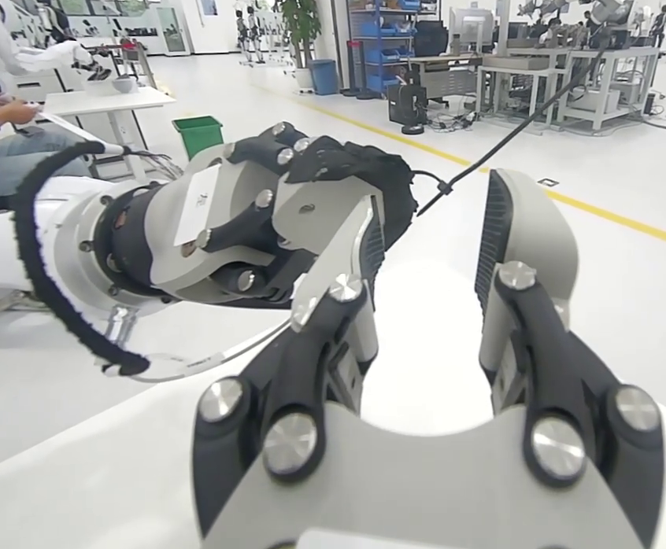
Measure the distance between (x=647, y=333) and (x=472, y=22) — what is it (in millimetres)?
3733

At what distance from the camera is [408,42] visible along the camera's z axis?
406.3cm

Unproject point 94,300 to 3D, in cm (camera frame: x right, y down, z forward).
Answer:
(-11.6, 0.8, 22.6)

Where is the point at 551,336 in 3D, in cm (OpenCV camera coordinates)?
(4.4, 1.3, 6.7)

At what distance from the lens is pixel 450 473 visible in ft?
0.193

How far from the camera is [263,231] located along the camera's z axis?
15.0cm

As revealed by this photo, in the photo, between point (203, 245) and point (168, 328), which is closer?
point (203, 245)

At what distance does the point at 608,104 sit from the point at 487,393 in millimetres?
3970

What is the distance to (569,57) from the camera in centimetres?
274.5

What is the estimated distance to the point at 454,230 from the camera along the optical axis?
1892 millimetres

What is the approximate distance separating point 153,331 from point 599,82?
4162 mm

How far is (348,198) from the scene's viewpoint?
5.20 inches

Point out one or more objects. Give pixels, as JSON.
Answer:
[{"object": "zip tie", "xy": [515, 130]}]

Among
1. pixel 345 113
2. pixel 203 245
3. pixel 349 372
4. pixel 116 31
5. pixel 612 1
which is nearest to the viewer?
pixel 349 372

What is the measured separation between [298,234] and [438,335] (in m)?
0.386

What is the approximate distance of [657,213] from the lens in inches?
65.03

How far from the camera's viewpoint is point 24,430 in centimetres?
140.1

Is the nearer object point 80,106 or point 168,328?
point 168,328
